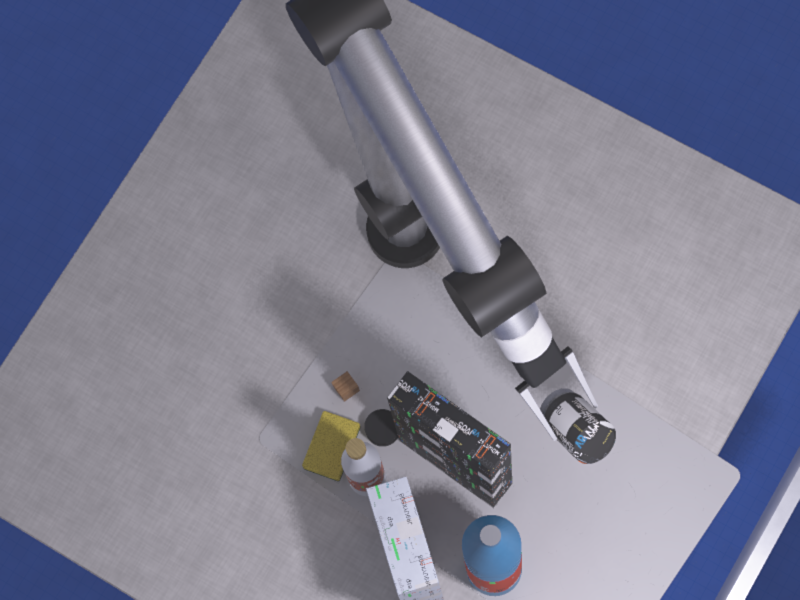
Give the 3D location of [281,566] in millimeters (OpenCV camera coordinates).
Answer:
(-189, 425, 3175)

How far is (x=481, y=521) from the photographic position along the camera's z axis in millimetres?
2919

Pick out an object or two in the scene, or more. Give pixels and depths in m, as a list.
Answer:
- bottle (492, 555): 2.883 m
- box (404, 541): 2.954 m

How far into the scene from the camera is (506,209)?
332.1 cm

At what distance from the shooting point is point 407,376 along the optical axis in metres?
2.94

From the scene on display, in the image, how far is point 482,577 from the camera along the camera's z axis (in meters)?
2.96

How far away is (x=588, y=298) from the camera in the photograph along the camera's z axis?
326.8 cm

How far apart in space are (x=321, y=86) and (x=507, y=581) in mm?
929

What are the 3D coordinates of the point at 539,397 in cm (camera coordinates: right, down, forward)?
(22.6, 15.8, 322.4)

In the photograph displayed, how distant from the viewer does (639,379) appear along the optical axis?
322.4 centimetres

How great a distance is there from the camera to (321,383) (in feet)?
10.67

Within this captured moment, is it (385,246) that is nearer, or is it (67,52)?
(385,246)

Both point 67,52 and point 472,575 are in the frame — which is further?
point 67,52

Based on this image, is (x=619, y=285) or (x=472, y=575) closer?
(x=472, y=575)

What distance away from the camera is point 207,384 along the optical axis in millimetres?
3267

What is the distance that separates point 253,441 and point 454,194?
0.75 m

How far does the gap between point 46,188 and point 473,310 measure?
167.2 cm

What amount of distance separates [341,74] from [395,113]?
0.09m
